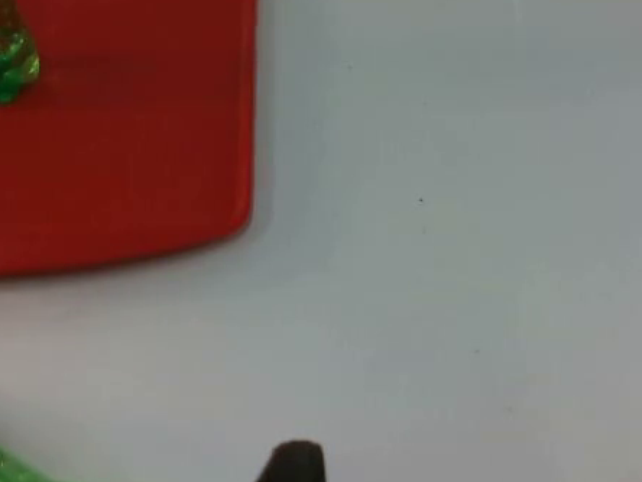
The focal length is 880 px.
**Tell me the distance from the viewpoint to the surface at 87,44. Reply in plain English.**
I'd say 64.9 cm.

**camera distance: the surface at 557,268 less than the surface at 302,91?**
yep

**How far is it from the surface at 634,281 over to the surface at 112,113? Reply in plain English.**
About 34.8 cm apart.

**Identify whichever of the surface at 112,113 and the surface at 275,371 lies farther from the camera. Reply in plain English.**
The surface at 112,113, I'd say.

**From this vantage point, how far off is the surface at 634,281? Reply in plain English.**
It's about 47.6 cm away.

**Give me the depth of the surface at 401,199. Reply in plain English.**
It's about 53.0 cm away.

